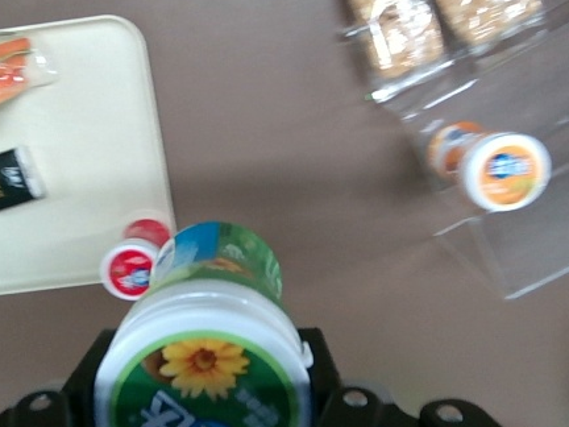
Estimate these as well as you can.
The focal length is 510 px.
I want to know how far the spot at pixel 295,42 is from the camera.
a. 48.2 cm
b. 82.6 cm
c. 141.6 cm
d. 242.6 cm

a

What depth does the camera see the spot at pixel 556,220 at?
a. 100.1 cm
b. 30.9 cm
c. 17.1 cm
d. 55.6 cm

d

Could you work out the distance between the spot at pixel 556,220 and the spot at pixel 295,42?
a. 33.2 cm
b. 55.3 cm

a

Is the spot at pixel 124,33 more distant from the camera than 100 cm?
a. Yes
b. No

b

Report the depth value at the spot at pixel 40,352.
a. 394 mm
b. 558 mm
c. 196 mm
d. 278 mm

b

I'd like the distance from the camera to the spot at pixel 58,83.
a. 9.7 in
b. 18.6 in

b

